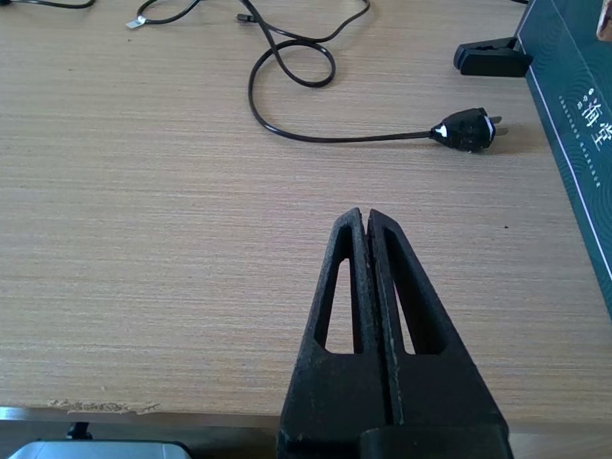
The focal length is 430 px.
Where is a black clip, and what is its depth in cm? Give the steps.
Pixel: (487, 58)
Opposite edges: (454, 56), (532, 56)
Apparent size = 532 − 454 = 78 px
Physical size ≈ 6.4 cm
Depth = focal length × physical size / apparent size = 430 × 6.4 / 78 = 35.3 cm
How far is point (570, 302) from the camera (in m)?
0.26
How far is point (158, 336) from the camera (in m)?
0.24
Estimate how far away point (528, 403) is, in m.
0.23
